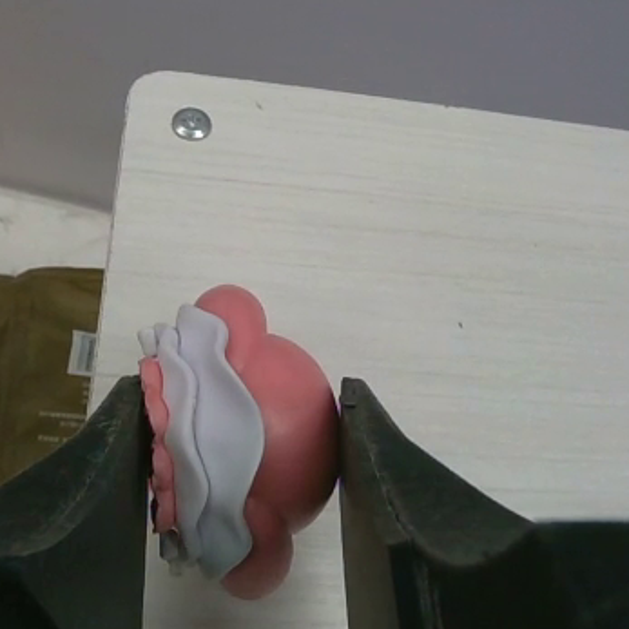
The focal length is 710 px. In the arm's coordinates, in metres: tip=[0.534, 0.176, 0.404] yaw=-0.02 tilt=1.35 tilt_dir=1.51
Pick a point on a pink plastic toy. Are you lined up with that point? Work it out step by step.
Pink plastic toy: pixel (292, 428)
Where the gripper would land if lowered straight down: (251, 395)
Offset right in the image ≈ 0.005 m
Offset up in the image ≈ -0.013 m
Image right, in the arm's axes = (cos(yaw), sin(yaw)) = (cos(-0.02), sin(-0.02)) = (1.000, -0.020)
Image up, in the arm's axes = (-sin(yaw), cos(yaw)) = (0.020, 1.000)
Move = offset right · image right + offset up · image up = 0.005 · (1.000, -0.020) + (-0.013) · (0.020, 1.000) = (0.005, -0.013) m
Target = tip + move = (0.534, 0.176) + (0.005, -0.013) = (0.539, 0.163) m
Length of the move = √(0.005² + (-0.013)²) = 0.014 m
Lined up (within 0.02 m)? 0.014 < 0.02, so yes
